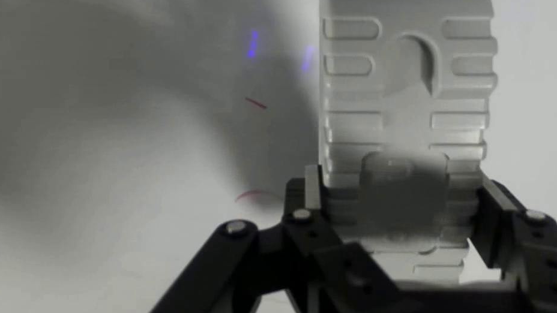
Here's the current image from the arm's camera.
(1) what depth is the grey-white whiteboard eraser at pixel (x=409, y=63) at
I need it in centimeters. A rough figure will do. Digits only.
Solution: 13
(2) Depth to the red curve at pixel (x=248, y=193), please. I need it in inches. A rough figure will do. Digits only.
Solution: 10
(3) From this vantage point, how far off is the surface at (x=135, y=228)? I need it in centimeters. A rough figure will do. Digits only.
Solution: 25
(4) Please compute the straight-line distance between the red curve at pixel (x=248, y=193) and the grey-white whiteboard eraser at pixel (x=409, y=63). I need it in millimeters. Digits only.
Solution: 151
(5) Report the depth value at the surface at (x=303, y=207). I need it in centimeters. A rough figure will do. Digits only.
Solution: 14
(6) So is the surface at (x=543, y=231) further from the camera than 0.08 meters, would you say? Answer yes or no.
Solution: yes
